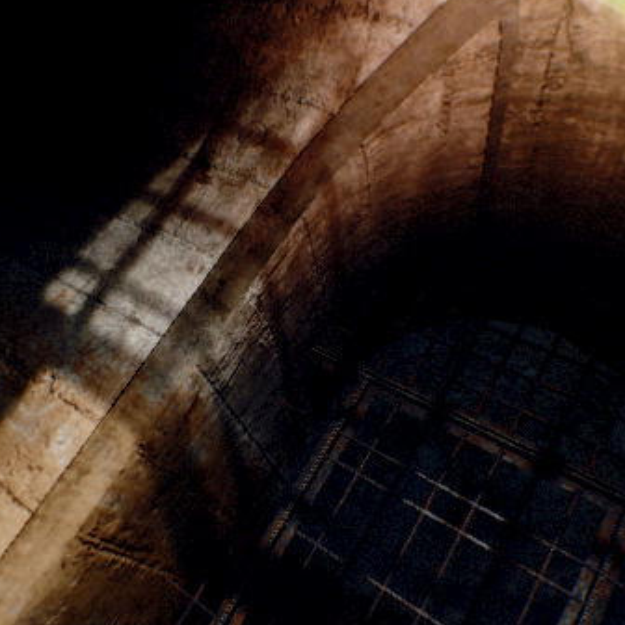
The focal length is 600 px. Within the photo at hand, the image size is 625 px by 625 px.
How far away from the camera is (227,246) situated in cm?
208

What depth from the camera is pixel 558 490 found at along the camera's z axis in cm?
440

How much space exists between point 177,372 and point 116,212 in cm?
72

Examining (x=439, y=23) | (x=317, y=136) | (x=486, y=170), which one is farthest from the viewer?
(x=486, y=170)

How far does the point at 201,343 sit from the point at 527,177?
1529mm

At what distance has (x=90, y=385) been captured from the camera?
6.09ft

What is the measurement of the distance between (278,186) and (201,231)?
31 cm

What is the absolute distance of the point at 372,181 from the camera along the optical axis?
2393 millimetres

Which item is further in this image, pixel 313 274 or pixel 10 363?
pixel 313 274

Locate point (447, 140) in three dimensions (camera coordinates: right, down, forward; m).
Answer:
(0.49, -0.66, 2.39)

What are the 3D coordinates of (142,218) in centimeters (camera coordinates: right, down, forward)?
(-65, -35, 218)

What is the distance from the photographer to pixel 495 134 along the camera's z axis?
2.38 meters

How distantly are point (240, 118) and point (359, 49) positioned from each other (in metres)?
0.49

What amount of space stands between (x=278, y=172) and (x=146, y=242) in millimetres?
542

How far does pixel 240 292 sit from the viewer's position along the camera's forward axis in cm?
206

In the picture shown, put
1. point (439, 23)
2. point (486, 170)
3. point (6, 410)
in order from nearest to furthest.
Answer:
point (6, 410) → point (439, 23) → point (486, 170)

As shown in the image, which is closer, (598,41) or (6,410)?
(6,410)

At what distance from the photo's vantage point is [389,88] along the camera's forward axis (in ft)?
6.96

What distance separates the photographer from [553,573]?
413cm

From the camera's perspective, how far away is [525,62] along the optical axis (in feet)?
6.95

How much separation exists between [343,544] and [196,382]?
4.52m

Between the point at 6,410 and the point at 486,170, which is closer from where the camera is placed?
the point at 6,410

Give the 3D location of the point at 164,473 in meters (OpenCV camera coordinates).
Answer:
(-0.54, 0.58, 2.07)
